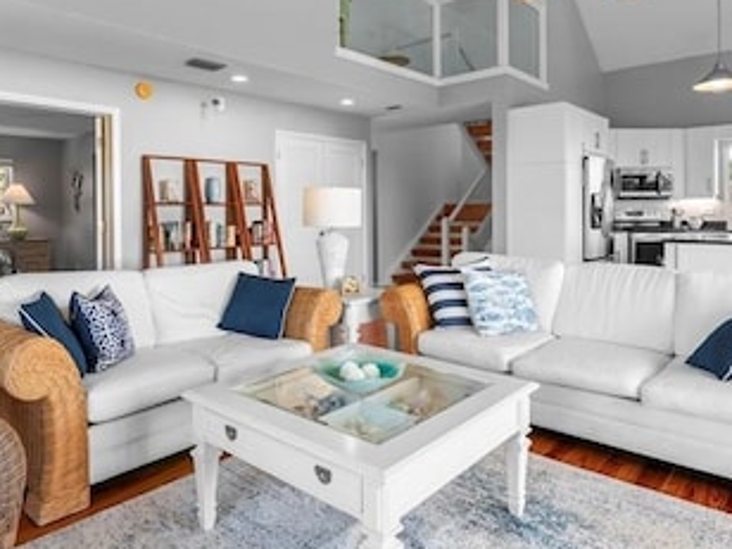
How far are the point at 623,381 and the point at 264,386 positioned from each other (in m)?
1.60

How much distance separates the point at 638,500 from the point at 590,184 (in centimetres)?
438

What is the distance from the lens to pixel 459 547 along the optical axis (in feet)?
6.93

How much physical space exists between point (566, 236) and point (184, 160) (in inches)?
149

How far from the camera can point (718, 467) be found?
2475mm

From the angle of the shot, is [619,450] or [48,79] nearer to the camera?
[619,450]

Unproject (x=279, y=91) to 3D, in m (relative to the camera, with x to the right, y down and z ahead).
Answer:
(-0.80, -1.69, 4.98)

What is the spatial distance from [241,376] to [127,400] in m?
0.55

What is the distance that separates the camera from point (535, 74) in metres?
6.29

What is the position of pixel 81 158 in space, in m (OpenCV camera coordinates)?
(-3.94, -1.65, 7.62)

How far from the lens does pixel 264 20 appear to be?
155 inches

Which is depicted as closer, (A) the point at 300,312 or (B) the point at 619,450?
(B) the point at 619,450

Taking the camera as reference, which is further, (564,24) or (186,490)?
(564,24)

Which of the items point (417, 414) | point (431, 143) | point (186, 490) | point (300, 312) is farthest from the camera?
point (431, 143)

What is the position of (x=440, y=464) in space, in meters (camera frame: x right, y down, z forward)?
(0.23, 0.57, 1.86)

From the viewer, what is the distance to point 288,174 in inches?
229

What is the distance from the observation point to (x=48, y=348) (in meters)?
2.21

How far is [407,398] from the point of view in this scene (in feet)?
7.26

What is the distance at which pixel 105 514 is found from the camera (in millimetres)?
2330

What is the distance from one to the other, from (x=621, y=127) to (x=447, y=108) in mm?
3219

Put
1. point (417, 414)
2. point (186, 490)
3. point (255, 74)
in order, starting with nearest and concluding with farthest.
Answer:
point (417, 414), point (186, 490), point (255, 74)

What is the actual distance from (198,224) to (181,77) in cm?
125

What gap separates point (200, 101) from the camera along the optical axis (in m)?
4.92
